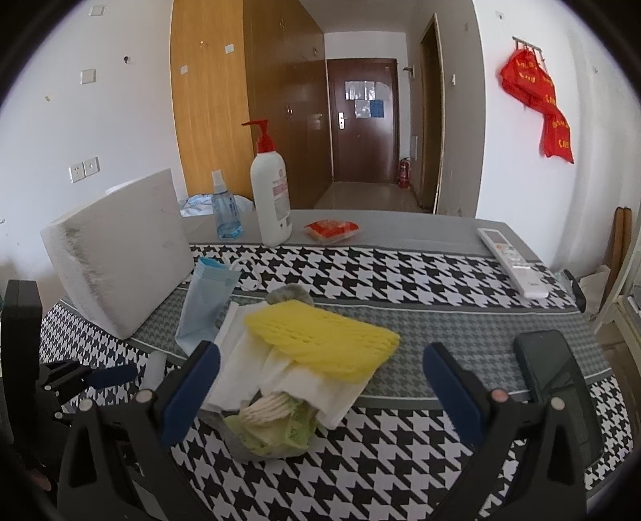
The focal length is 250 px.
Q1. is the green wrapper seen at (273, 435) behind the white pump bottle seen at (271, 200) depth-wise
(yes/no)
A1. No

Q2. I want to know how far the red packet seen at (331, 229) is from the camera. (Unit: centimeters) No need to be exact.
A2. 38 cm

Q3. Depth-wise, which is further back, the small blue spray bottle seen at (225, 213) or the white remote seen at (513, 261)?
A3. The small blue spray bottle

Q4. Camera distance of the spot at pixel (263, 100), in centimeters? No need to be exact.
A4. 128 cm

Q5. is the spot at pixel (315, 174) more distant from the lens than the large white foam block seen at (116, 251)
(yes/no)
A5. Yes

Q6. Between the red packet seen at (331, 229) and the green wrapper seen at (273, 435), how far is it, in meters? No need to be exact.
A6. 0.31 m

